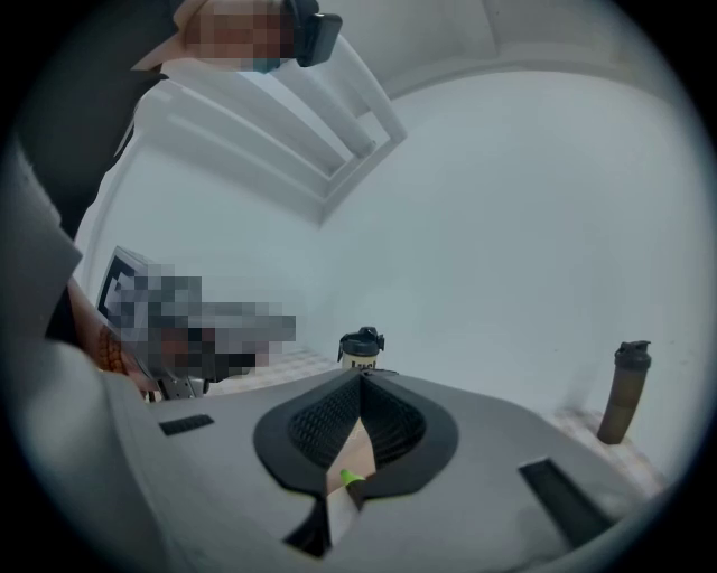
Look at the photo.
1. Estimate depth: the point at <260, 384>.
a: 18 cm
b: 40 cm
c: 87 cm
b
2. Which has the larger depth value, the point at <473, 322> or the point at <355, 244>?
a: the point at <355, 244>
b: the point at <473, 322>
a
3. Can you tell how far the point at <315, 320> is from the camera?
a: 80 cm
b: 51 cm
a
4. Distance between the point at <457, 320> and the point at <473, 322> please
a: 5 cm
b: 7 cm
a
